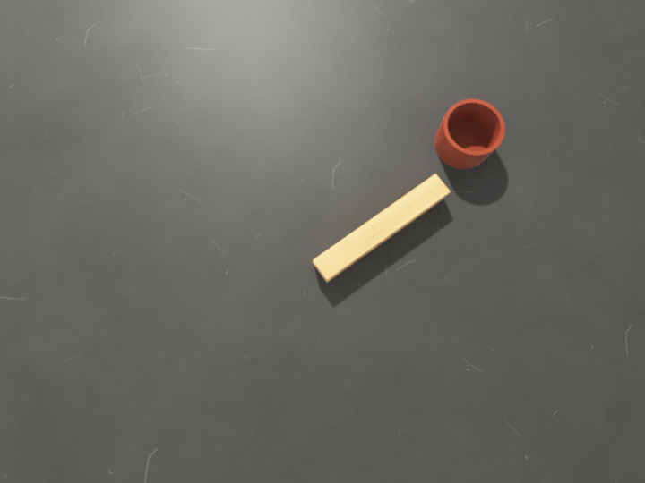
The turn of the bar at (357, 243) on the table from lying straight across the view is 36°.
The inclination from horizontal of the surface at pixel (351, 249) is 0°.
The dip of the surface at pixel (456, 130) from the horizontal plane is 0°.
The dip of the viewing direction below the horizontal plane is 78°.
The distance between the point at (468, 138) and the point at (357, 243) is 11 centimetres.
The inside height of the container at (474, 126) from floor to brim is 2 centimetres.
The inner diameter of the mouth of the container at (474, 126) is 3 centimetres.
